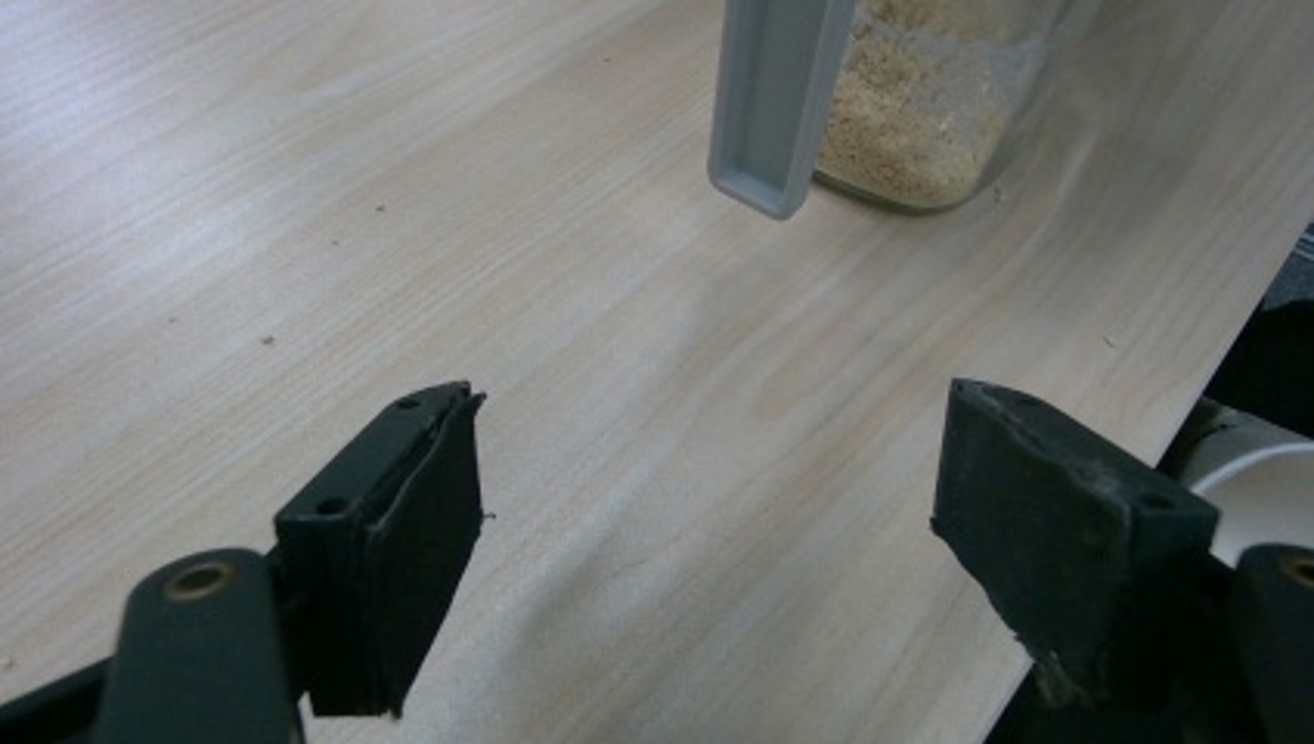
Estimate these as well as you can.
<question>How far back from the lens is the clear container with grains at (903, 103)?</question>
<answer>0.148 m</answer>
